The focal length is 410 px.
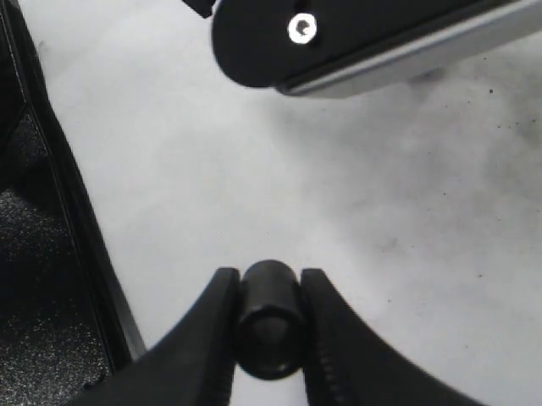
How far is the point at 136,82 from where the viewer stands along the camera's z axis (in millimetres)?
267

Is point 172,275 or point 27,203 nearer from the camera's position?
point 172,275

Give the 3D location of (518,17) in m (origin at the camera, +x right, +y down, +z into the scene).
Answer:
(0.041, -0.028, 0.070)

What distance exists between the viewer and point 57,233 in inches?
9.06

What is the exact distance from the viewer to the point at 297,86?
0.292 feet

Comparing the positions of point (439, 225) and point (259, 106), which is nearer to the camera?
point (439, 225)

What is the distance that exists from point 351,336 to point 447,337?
4.20 inches

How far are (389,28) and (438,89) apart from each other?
0.149 metres

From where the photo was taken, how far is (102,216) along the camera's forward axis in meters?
0.233

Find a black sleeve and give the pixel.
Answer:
[268, 318]

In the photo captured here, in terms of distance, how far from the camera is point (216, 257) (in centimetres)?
20.6

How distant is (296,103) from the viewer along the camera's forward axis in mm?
229

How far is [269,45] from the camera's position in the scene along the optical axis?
8.7 cm

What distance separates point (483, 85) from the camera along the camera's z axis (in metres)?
0.205

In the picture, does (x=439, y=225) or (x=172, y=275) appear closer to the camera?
(x=439, y=225)

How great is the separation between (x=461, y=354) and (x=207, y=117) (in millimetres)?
172

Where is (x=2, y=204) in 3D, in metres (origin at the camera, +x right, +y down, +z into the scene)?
(-0.160, 0.012, 0.248)
